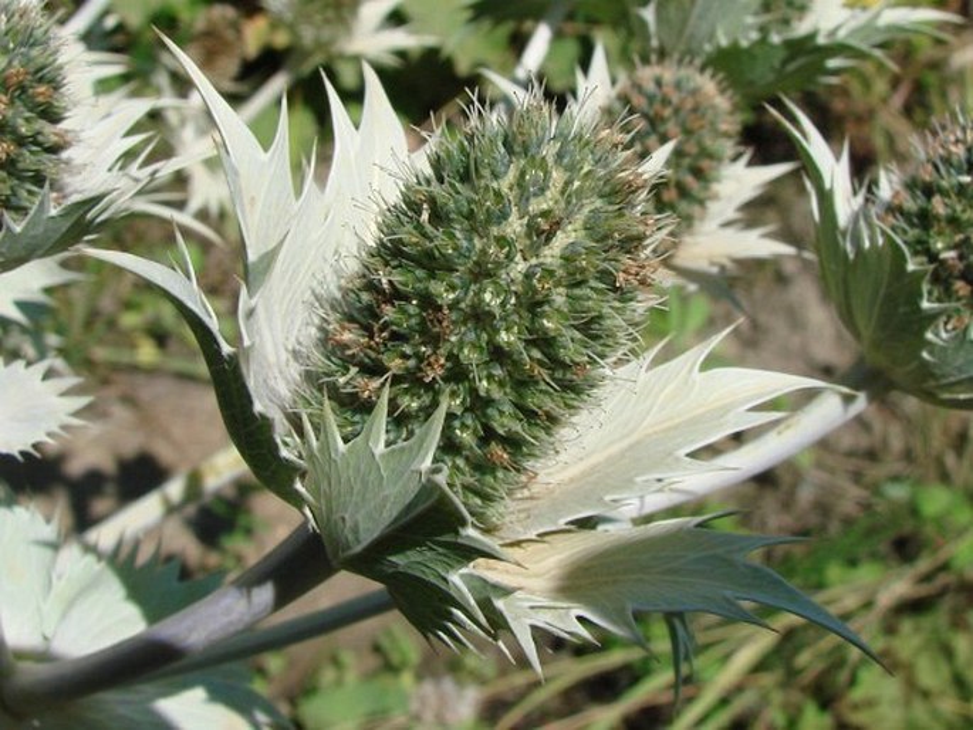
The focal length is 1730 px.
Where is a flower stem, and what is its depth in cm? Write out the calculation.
Position in the image: (773, 442)
Opposite edges: (622, 516), (884, 379)
Apparent size = √((884 − 622)² + (516 − 379)²) = 296 px
Actual size ≈ 3.8 cm
Distance = focal length × actual size / apparent size = 1730 × 3.8 / 296 = 22.2 cm
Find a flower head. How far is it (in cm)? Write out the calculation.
Position in the image: (476, 371)
Opposite edges: (181, 53), (851, 638)
Apparent size = √((851 − 181)² + (638 − 53)²) = 889 px
Actual size ≈ 9.2 cm
Distance = focal length × actual size / apparent size = 1730 × 9.2 / 889 = 17.9 cm
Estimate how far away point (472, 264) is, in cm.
17.6
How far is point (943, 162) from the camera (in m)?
0.233
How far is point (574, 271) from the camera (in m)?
0.176
